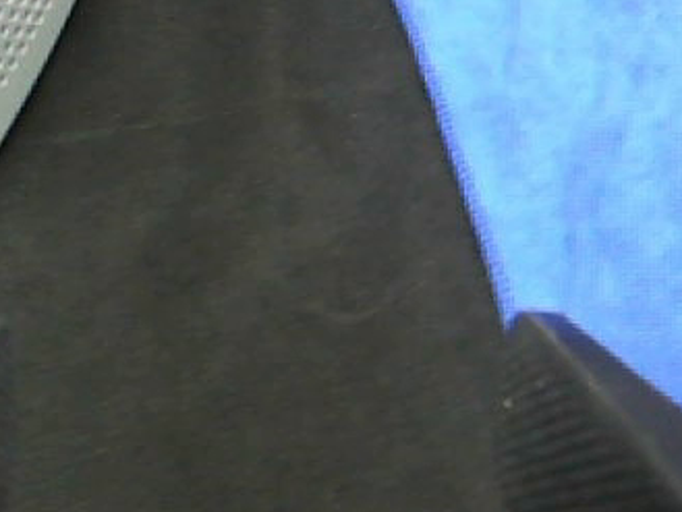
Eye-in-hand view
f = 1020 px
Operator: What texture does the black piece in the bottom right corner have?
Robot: Parallel ridges
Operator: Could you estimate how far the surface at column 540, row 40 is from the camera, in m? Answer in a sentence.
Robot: The picture puts the surface at column 540, row 40 at a depth of 0.504 m.
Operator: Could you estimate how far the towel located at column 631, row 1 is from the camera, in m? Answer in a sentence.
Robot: The z-distance from the camera to the towel located at column 631, row 1 is 0.521 m.
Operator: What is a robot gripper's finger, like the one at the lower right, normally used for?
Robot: Grasping and holding objects
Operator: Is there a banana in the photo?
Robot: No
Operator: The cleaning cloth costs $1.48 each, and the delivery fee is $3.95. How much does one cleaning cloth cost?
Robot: $1.48
